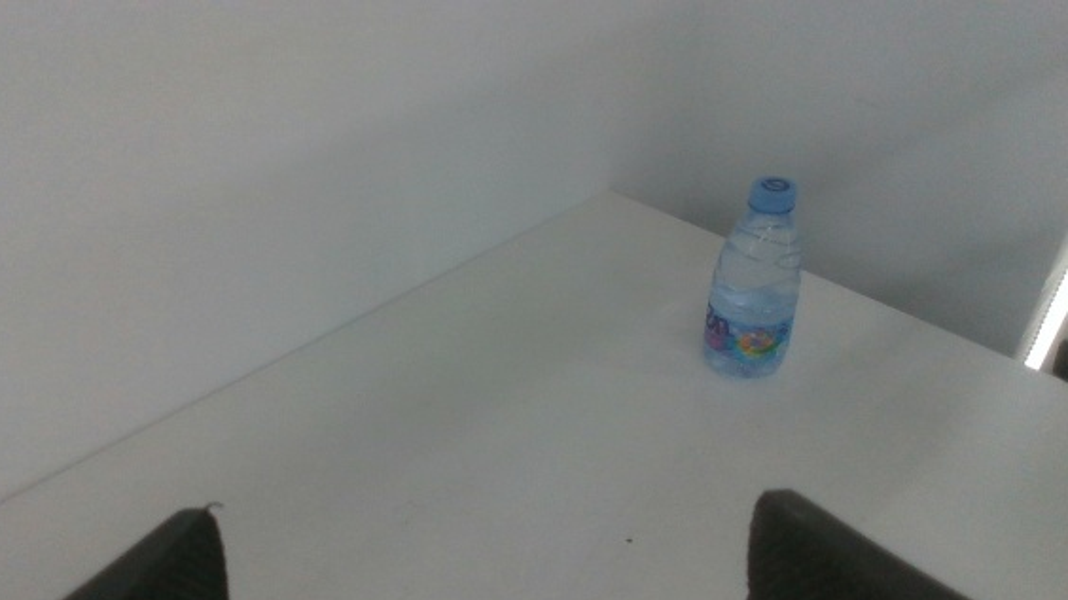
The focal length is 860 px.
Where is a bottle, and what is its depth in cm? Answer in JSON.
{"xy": [752, 284], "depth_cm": 63.5}
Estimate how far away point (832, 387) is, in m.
0.681
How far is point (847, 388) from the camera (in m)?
0.679
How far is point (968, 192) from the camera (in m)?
0.801
